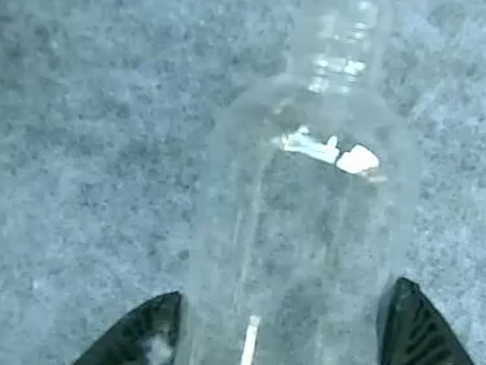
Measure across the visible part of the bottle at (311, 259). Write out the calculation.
Actual span ≈ 4.5 cm
Endpoints: (196, 240), (393, 273)
Span in the image = √((393 - 196)² + (273 - 240)²) = 200 px
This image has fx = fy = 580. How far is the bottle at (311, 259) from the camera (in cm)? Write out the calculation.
Depth = focal length × actual span / span in the image = 580 × 4.5 / 200 = 13.1 cm
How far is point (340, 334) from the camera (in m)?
0.13
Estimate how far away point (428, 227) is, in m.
0.14
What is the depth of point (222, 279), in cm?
12.8
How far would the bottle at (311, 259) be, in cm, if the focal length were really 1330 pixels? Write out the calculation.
Depth = focal length × actual span / span in the image = 1330 × 4.5 / 200 = 29.9 cm
